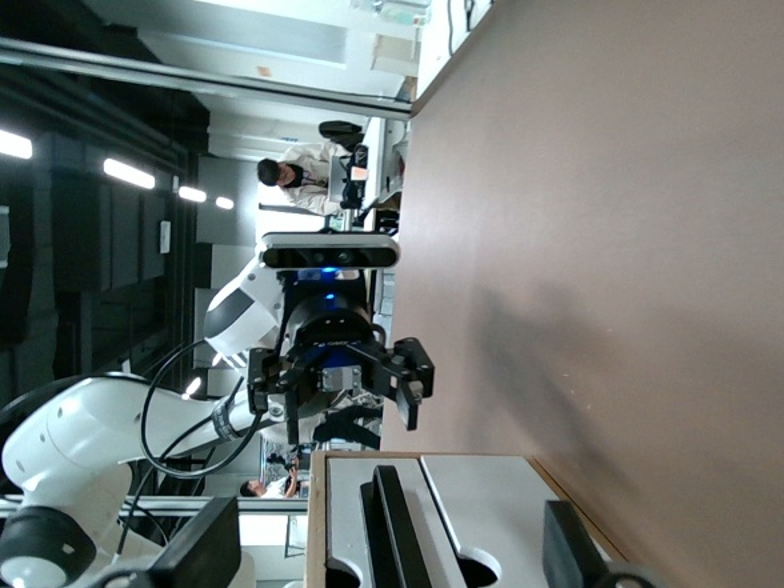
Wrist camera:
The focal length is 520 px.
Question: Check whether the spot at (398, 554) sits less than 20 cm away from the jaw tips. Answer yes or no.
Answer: yes

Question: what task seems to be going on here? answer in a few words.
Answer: unclear, maybe robot arms working with a box

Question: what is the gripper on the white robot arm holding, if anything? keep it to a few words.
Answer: nothing, it looks empty

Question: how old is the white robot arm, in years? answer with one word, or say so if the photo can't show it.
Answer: unknown

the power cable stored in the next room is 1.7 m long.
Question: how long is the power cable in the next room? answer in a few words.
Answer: 1.7 m

